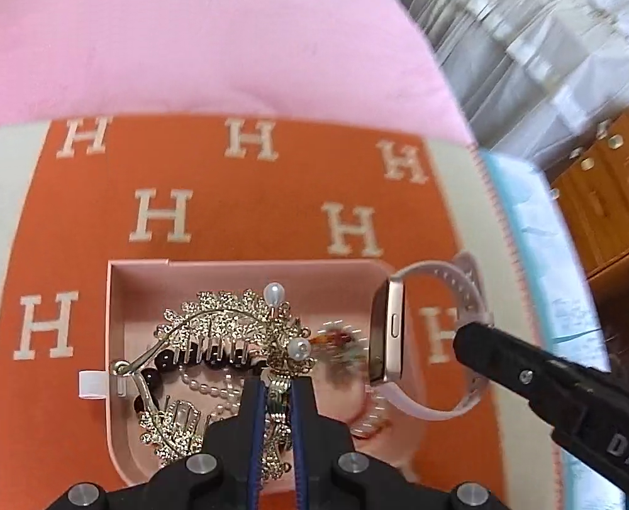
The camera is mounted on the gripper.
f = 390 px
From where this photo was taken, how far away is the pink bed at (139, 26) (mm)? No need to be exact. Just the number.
577
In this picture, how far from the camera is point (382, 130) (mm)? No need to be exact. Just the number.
387
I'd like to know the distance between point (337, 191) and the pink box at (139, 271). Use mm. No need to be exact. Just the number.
183
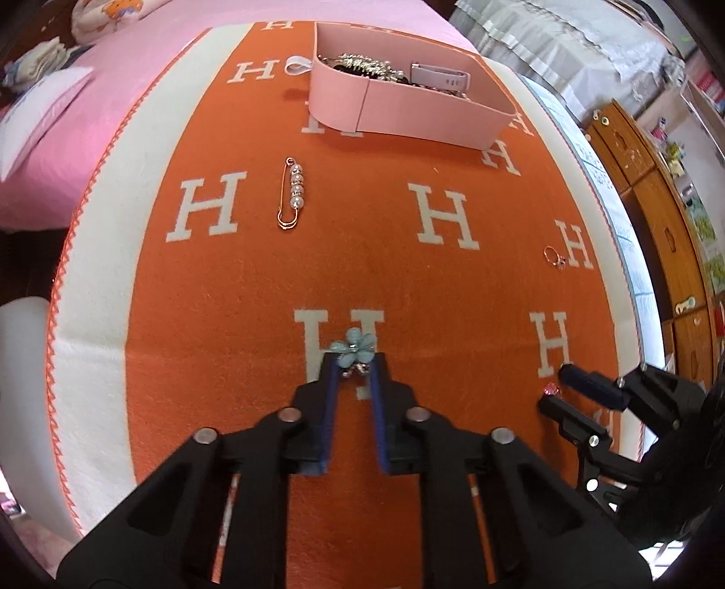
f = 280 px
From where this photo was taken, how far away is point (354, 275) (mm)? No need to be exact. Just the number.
147
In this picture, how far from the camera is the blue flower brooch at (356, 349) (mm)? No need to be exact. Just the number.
130
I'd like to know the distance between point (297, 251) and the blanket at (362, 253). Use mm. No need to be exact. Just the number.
35
